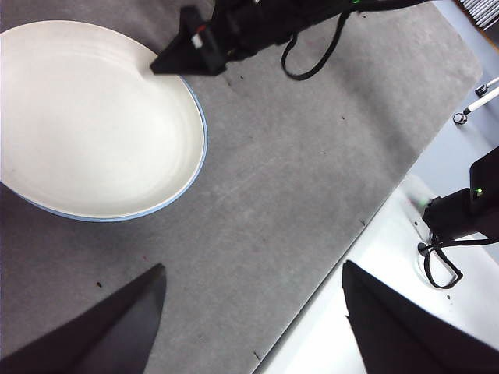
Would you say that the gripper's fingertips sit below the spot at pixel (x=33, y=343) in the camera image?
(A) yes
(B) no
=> B
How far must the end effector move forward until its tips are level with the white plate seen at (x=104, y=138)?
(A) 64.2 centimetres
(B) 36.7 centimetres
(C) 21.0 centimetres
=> C
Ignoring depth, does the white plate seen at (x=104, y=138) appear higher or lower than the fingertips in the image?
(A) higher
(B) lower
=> A
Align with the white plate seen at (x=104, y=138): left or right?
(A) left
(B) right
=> A
